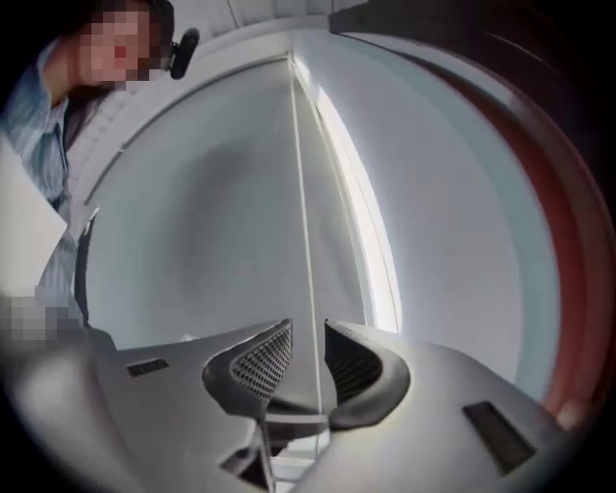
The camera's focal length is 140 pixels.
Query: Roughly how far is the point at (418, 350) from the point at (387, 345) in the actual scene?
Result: About 1.6 centimeters, straight-line.
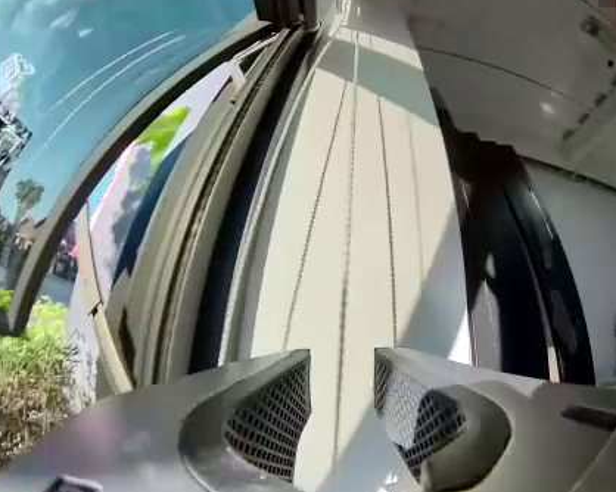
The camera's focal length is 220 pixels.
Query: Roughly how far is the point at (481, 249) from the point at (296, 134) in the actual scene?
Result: About 34.0 centimeters, straight-line.
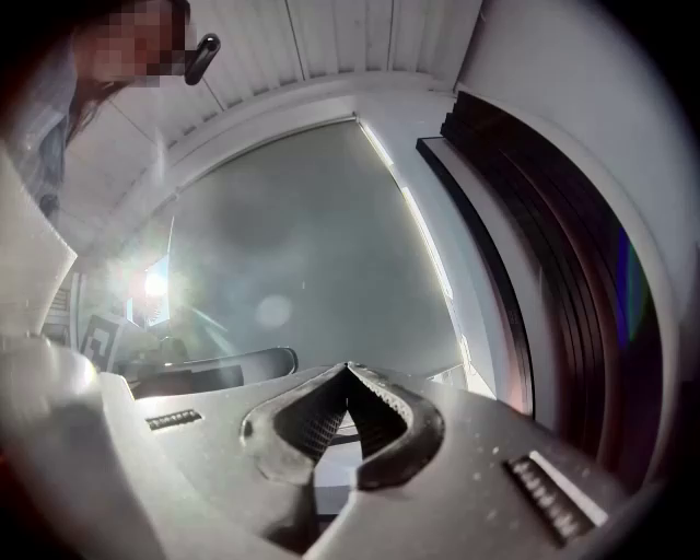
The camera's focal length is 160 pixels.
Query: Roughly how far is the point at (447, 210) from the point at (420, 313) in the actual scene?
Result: About 52.3 centimeters, straight-line.
